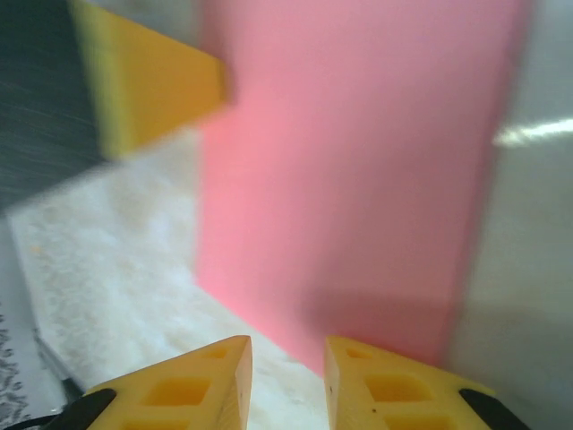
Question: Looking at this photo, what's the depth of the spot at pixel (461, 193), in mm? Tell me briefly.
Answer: The range from the camera to the spot at pixel (461, 193) is 67 mm.

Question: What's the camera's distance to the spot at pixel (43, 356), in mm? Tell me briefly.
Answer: The depth of the spot at pixel (43, 356) is 560 mm.

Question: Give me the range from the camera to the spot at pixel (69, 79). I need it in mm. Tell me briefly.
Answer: From the lens, the spot at pixel (69, 79) is about 68 mm away.

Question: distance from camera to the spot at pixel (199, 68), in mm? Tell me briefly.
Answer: The camera is separated from the spot at pixel (199, 68) by 95 mm.

